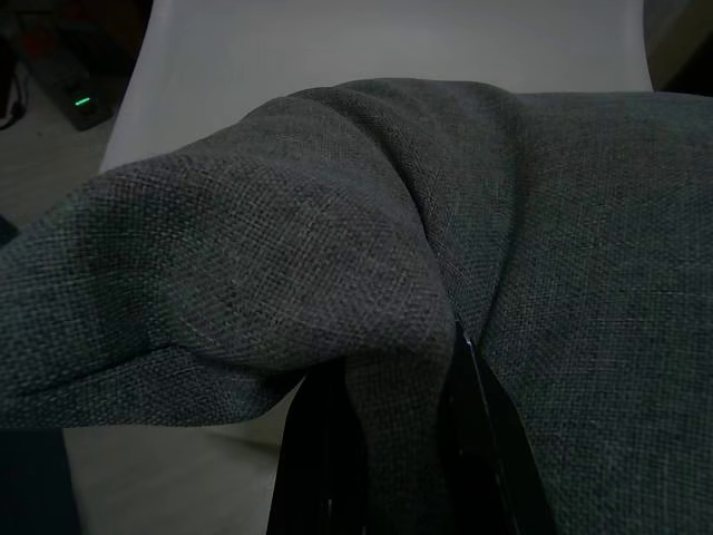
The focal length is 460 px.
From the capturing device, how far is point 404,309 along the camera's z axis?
63 mm

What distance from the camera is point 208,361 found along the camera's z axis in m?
0.07

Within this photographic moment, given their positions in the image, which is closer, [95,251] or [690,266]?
[95,251]

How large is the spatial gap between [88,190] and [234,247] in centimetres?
2.2

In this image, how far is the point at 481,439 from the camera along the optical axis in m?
0.07

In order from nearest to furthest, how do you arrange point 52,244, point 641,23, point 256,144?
point 52,244 < point 256,144 < point 641,23

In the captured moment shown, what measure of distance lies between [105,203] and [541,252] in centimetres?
8.9

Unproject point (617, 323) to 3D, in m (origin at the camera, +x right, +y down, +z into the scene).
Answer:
(0.052, 0.012, 0.093)

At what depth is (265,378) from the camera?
0.249 ft

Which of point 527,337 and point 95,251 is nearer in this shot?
point 95,251

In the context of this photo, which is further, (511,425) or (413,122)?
(413,122)

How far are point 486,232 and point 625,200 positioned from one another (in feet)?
0.12

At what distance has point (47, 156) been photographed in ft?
3.04

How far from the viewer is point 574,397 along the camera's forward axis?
8.6cm

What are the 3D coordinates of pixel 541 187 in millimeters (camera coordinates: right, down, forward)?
(46, -20, 118)

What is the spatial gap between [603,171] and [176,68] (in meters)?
0.42

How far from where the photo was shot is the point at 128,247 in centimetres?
6.5

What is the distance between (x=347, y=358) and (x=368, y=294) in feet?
0.04

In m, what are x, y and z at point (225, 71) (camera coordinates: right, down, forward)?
(-0.131, -0.185, 0.440)

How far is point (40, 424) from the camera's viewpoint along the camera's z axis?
66 millimetres

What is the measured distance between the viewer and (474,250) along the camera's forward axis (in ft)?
0.34

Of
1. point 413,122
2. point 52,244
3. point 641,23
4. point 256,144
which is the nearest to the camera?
point 52,244

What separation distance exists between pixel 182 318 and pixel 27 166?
3.554 feet
